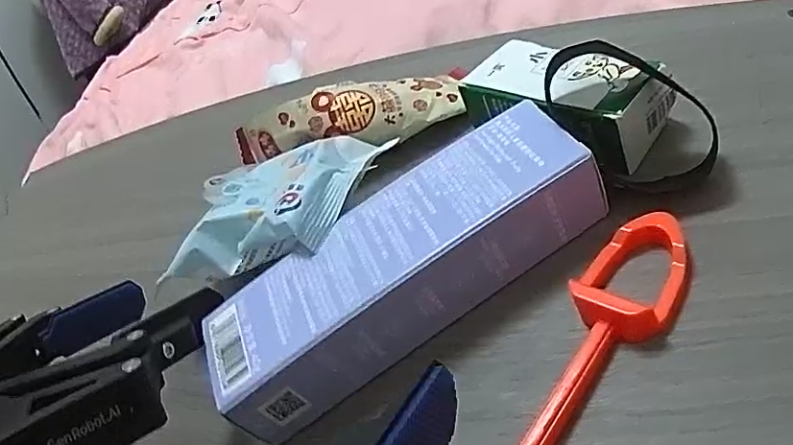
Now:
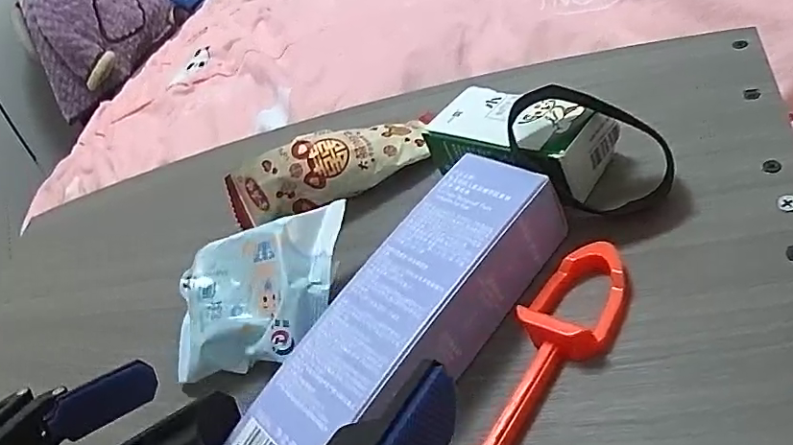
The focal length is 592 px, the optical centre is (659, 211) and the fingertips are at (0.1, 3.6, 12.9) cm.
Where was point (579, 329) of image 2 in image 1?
[639, 308]
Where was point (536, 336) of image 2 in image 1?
[588, 313]
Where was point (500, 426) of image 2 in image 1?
[549, 414]
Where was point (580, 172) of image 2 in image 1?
[636, 135]
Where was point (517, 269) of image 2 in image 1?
[531, 236]
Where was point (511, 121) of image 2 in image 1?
[547, 78]
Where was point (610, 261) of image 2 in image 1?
[670, 233]
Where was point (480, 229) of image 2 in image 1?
[500, 188]
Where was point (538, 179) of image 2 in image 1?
[574, 141]
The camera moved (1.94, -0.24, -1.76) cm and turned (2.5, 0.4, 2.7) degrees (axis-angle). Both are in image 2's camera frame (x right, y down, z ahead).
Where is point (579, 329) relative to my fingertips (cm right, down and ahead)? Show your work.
In image 1: (639, 308)
Lens distortion: small
Without the rotation = (639, 308) rotated by (-2.5, -0.4, -2.7) degrees = (640, 336)
Shift in x = 640 − 579 = 61 px
Pixels from centre = 640 − 659 = -19 px
Depth = (focal length × move right − pixels from centre × move ahead) / shift = (592 × 1.94 − (-19) × (-1.76)) / 61 = (1148.48 − 33.44) / 61 = 1115.04 / 61 = 18.3 cm
Right of the camera ≈ -2.6 cm
Down from the camera ≈ 3.8 cm
Offset = (right, down, depth) − fingertips = (-2.6, 3.8, 18.3) − (0.1, 3.6, 12.9) = (-2.7, 0.2, 5.4) cm
Between the fingers? no
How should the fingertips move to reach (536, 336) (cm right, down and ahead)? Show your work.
In image 1: (588, 313)
Lens distortion: small
Without the rotation = (588, 313) rotated by (-2.5, -0.4, -2.7) degrees = (589, 343)
Shift in x = 589 − 536 = 53 px
Pixels from centre = 589 − 659 = -70 px
Depth = (focal length × move right − pixels from centre × move ahead) / shift = (592 × 1.94 − (-70) × (-1.76)) / 53 = (1148.48 − 123.2) / 53 = 1025.28 / 53 = 19.3 cm
Right of the camera ≈ -4.2 cm
Down from the camera ≈ 4.2 cm
Offset = (right, down, depth) − fingertips = (-4.2, 4.2, 19.3) − (0.1, 3.6, 12.9) = (-4.3, 0.6, 6.4) cm
Between the fingers? no
